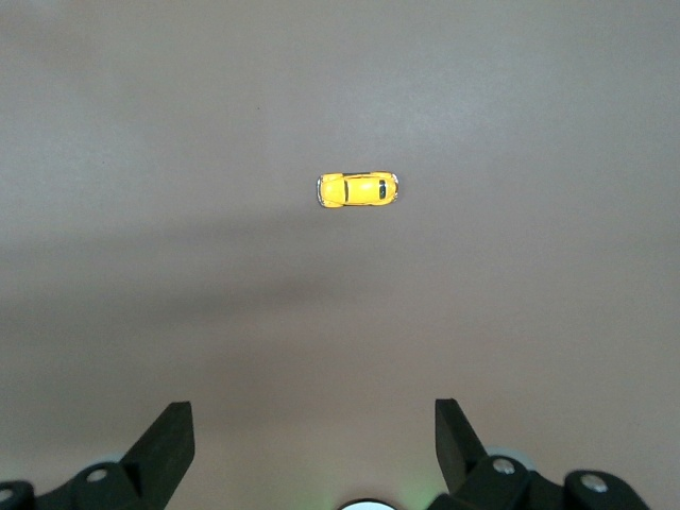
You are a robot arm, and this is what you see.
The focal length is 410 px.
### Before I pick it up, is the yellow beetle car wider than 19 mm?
yes

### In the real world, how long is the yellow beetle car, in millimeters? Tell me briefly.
Approximately 115 mm.

